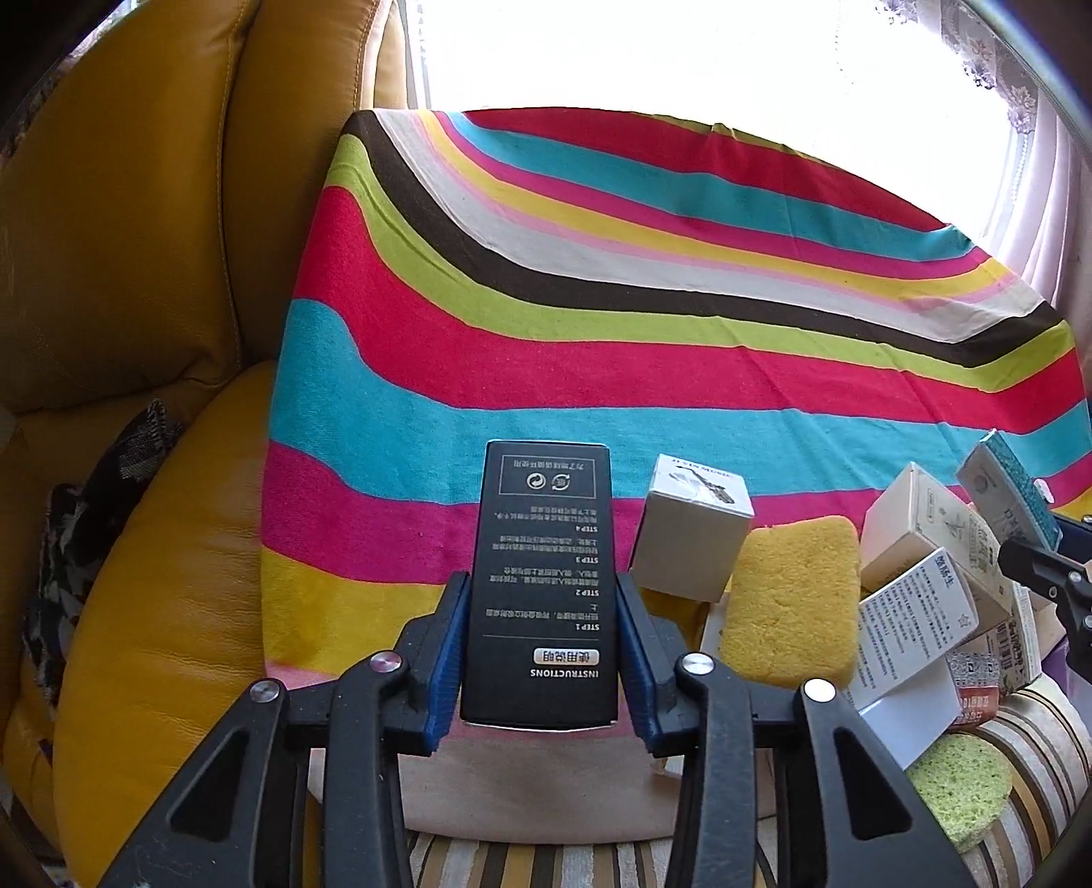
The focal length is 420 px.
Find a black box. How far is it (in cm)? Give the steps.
Location: (543, 581)
Opposite edges: (472, 583), (616, 589)
Size in the image = sqrt((616 - 472)^2 + (589 - 583)^2) = 144 px
Actual size: about 3.6 cm
Depth = focal length * actual size / size in the image = 420 * 3.6 / 144 = 10.5 cm
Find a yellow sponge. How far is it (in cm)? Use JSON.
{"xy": [792, 602], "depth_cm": 11.4}
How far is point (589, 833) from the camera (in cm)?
11.4
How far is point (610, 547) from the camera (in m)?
0.109
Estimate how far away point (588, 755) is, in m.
0.133
